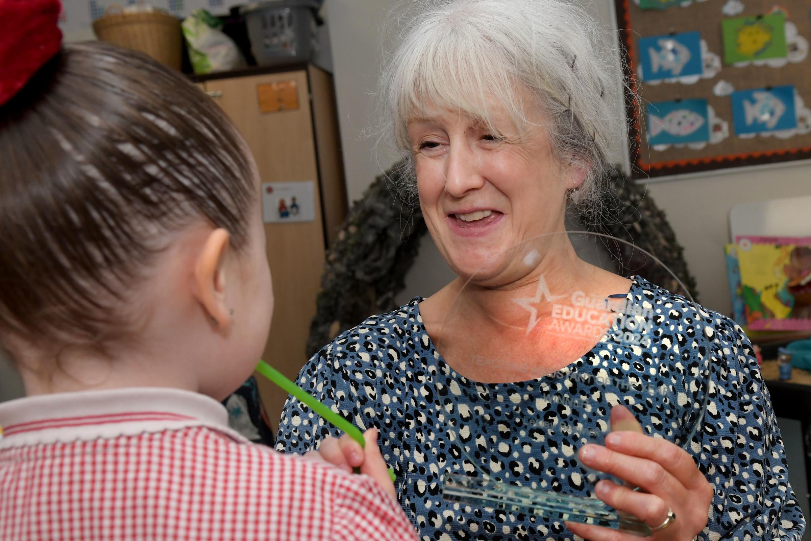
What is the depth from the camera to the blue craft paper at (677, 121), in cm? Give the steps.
Opposite edges: (646, 121), (708, 121)
Real size across the view ≈ 28.1 cm
Apparent size = 708 - 646 = 62 px
Focal length ≈ 700 px
Depth = focal length × real size / apparent size = 700 × 28.1 / 62 = 317.3 cm
